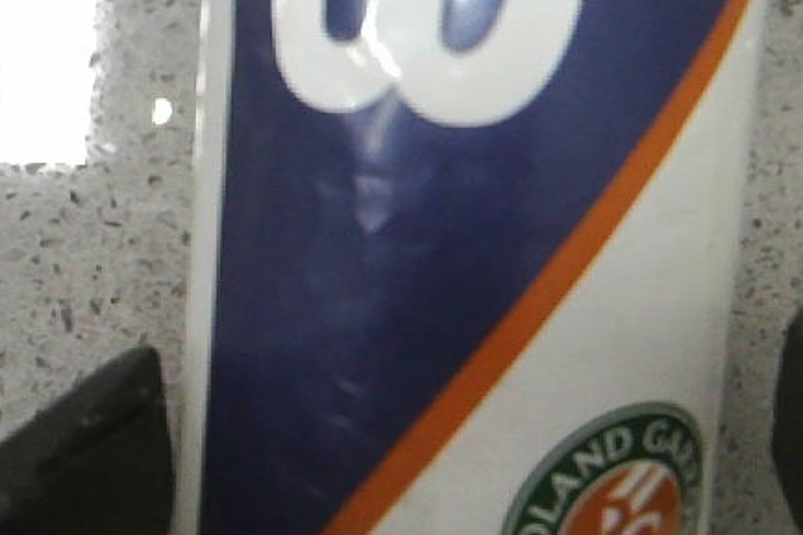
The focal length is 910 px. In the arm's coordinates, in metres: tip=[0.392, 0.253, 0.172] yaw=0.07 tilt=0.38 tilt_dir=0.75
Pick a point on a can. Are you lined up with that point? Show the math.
Can: pixel (463, 102)
Going straight down, the gripper lands at: (480, 404)
Gap right in the image: about -0.010 m
Gap up in the image: about 0.041 m
Image right, in the arm's axes = (cos(yaw), sin(yaw)) = (cos(0.07), sin(0.07)) = (0.998, 0.070)
Image up, in the arm's axes = (-sin(yaw), cos(yaw)) = (-0.070, 0.998)
Move = gap right * image right + gap up * image up = -0.010 * (0.998, 0.070) + 0.041 * (-0.070, 0.998) = (-0.013, 0.040) m
Goal = tip + move = (0.392, 0.253) + (-0.013, 0.040) = (0.379, 0.293) m
Length of the move = sqrt((-0.013)^2 + 0.040^2) = 0.042 m
Lined up (within 0.02 m)? 0.042 >= 0.02, so no
